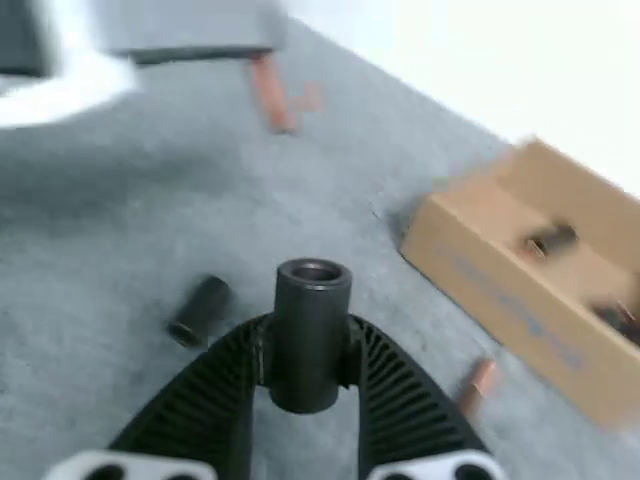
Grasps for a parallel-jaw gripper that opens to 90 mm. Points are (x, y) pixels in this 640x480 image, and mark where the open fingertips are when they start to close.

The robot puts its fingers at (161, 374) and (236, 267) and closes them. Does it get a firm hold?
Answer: Yes

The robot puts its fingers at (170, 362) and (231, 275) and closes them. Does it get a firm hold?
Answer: Yes

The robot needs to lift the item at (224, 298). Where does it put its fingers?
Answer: [[165, 299], [238, 328]]

